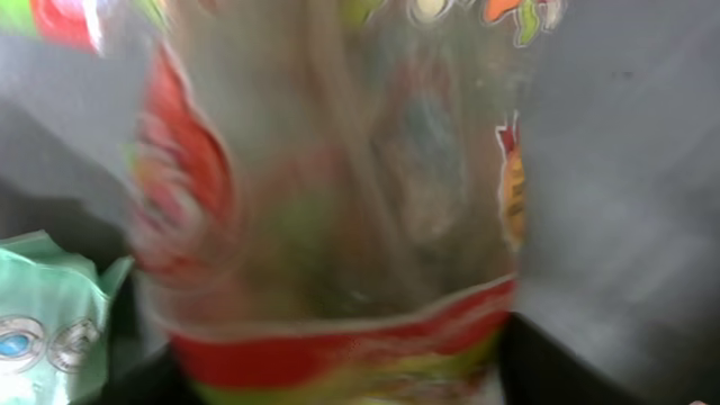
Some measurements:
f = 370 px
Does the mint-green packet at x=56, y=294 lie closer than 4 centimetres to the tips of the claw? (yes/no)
No.
